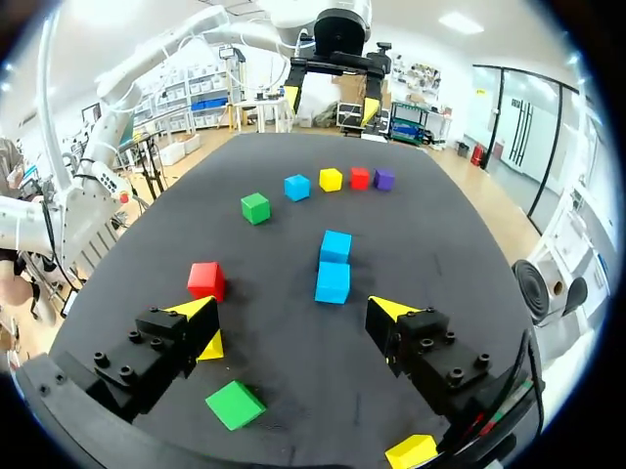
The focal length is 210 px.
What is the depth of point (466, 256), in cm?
23.7
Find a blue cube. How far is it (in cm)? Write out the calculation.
Location: (334, 276)
Opposite edges: (317, 281), (349, 284)
Size in pixels = sqrt((349 - 317)**2 + (284 - 281)**2) = 32 px
True size ~ 3.0 cm
Distance from the camera = focal length * true size / size in pixels = 210 * 3.0 / 32 = 19.7 cm
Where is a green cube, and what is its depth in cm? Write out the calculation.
Location: (255, 205)
Opposite edges: (242, 214), (269, 203)
Size in pixels = sqrt((269 - 242)**2 + (214 - 203)**2) = 29 px
True size ~ 4.1 cm
Distance from the camera = focal length * true size / size in pixels = 210 * 4.1 / 29 = 29.7 cm
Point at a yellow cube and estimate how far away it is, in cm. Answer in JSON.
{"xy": [331, 178], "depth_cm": 34.8}
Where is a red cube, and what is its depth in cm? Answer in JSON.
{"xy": [207, 282], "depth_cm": 17.5}
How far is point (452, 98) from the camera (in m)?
2.96
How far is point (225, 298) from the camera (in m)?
0.20
